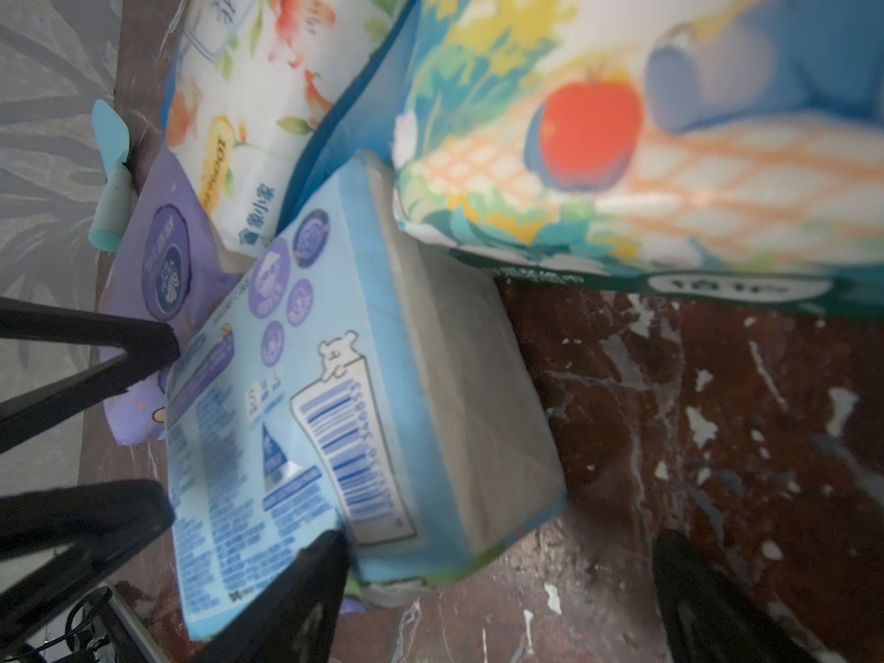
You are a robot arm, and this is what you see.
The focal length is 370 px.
Leave the rightmost of the two items and take the other. Which one gets taken, the blue-white pack at (356, 410) or the purple pack at (168, 282)?
(A) the purple pack
(B) the blue-white pack
Answer: A
Would it be accurate to say the purple pack at (168, 282) is farther from the camera than the blue-white pack at (356, 410)?
(A) yes
(B) no
Answer: A
Ranking the objects by how close they appear to the image's bottom edge, closest first, does the purple pack at (168, 282) rank above the blue-white pack at (356, 410)?
(A) yes
(B) no
Answer: B
In the horizontal range covered by the purple pack at (168, 282) and the blue-white pack at (356, 410), is the blue-white pack at (356, 410) at the right or left end?
(A) right
(B) left
Answer: A
